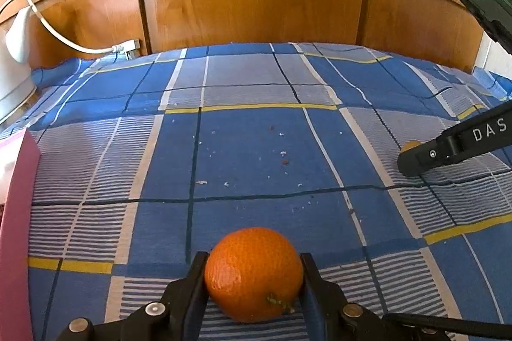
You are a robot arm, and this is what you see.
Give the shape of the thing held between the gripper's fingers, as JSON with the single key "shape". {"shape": "round"}
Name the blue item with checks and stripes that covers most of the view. A tablecloth
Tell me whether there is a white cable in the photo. Yes, there is.
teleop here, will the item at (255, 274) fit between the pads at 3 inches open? Yes.
